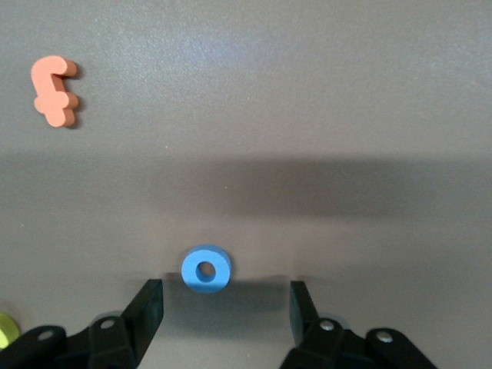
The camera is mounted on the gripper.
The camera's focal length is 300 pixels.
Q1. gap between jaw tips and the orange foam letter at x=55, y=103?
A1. 12.8 centimeters

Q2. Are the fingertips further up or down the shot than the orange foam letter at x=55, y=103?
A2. down

